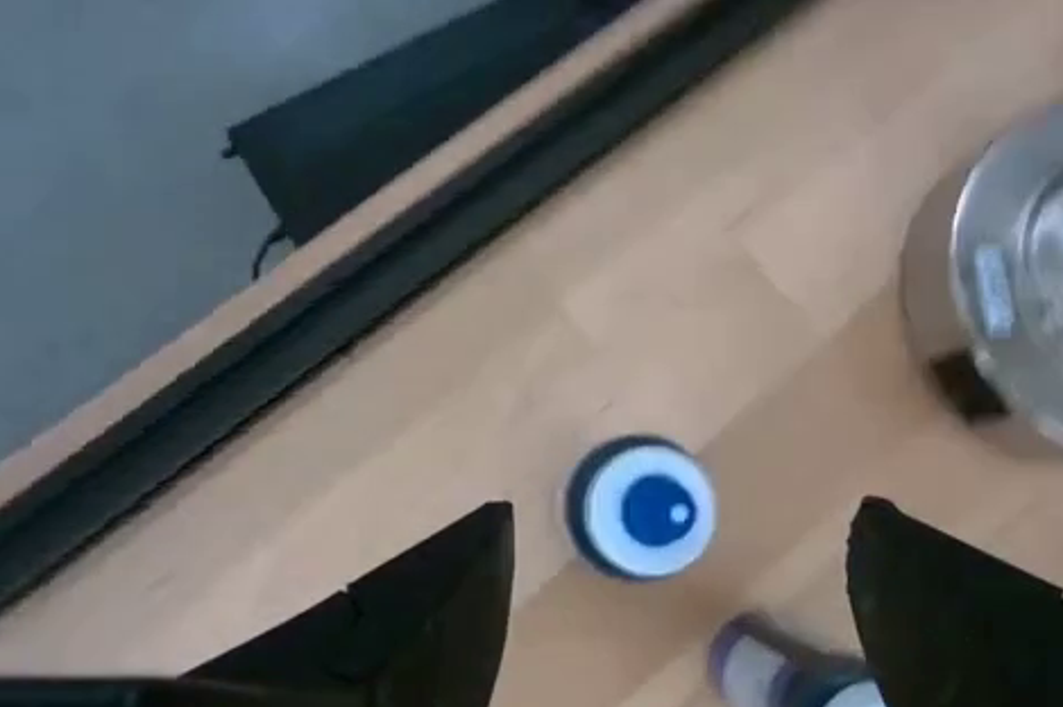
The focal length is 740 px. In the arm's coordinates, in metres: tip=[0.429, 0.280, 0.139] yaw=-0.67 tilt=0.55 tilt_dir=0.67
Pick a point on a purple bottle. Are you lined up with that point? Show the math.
Purple bottle: pixel (801, 690)
Going straight down, the gripper lands at: (593, 543)
Gap right in the picture ≈ 0.044 m
Gap up in the picture ≈ -0.036 m
Picture right, in the arm's axes = (cos(yaw), sin(yaw)) = (cos(-0.67), sin(-0.67)) = (0.784, -0.621)
Picture up, in the arm's axes = (-sin(yaw), cos(yaw)) = (0.621, 0.784)
Move = gap right × picture right + gap up × picture up = 0.044 × (0.784, -0.621) + (-0.036) × (0.621, 0.784) = (0.012, -0.056) m
Goal = tip + move = (0.429, 0.280) + (0.012, -0.056) = (0.441, 0.224) m
Length of the move = √(0.012² + (-0.056)²) = 0.057 m
Lined up (within 0.02 m)? 0.057 ≥ 0.02, so no
